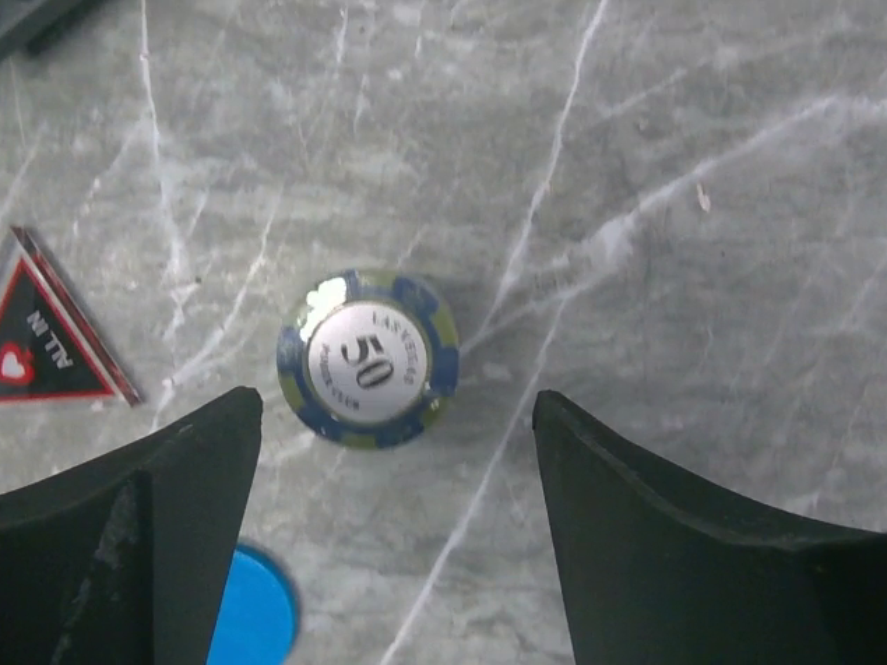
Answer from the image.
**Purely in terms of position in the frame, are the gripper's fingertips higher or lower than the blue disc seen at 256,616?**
higher

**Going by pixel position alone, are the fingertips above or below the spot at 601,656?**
above

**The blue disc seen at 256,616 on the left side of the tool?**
yep

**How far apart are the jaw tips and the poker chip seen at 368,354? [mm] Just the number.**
23

